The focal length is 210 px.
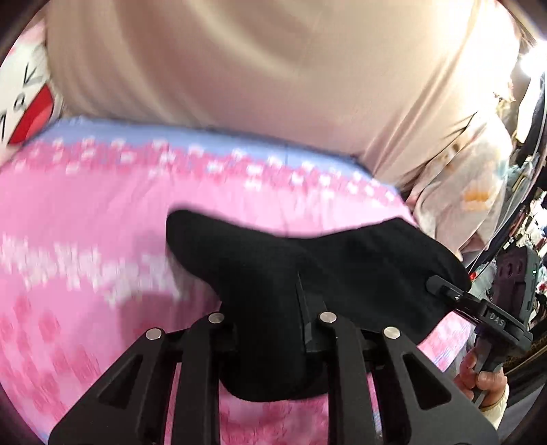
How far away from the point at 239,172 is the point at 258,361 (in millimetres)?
392

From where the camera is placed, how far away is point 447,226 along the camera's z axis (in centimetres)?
53.7

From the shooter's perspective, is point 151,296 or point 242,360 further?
point 151,296

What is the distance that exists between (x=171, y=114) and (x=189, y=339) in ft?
1.675

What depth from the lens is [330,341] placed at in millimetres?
71

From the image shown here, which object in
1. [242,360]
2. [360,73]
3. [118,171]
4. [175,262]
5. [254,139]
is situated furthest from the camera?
[254,139]

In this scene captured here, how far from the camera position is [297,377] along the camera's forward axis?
65 millimetres

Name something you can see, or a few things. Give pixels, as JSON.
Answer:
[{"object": "pink bed", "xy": [85, 212]}]

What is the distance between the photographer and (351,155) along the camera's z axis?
0.619 metres

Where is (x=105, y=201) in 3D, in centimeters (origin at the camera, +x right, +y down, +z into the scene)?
(-25.7, -3.4, 24.8)

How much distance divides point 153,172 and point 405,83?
2.002 ft

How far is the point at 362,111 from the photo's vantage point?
0.438m

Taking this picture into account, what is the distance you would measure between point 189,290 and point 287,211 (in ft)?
0.760

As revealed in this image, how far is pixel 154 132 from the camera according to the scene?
16.46 inches

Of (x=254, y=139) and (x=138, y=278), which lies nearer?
(x=138, y=278)

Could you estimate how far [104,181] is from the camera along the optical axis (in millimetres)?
270

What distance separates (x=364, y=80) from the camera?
363mm

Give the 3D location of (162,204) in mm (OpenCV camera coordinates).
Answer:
(-168, -29, 291)
